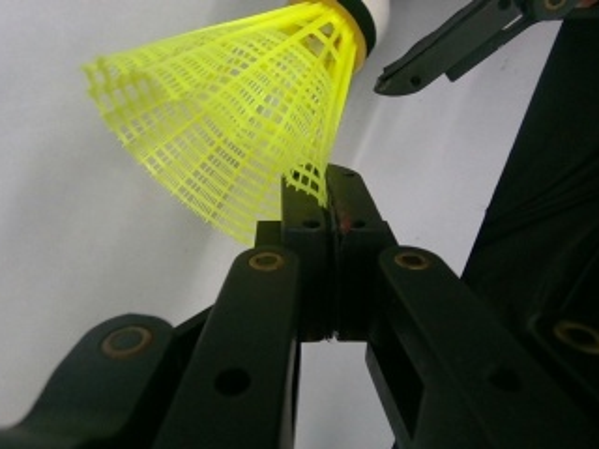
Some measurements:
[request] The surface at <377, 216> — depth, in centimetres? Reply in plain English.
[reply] From the lens, the surface at <377, 216> is about 9.2 cm away.
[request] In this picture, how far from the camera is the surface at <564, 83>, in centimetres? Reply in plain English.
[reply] Along the camera's viewing axis, the surface at <564, 83> is 23.6 cm out.
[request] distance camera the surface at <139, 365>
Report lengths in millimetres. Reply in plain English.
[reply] Seen from the camera, the surface at <139, 365> lies at a depth of 55 mm.
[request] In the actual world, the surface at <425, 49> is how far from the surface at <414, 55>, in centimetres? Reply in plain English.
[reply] Between the surface at <425, 49> and the surface at <414, 55>, the distance is 0.3 cm.
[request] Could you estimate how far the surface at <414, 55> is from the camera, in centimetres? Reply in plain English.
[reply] The camera sees the surface at <414, 55> at a depth of 11.6 cm.
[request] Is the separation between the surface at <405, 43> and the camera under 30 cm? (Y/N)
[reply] Y
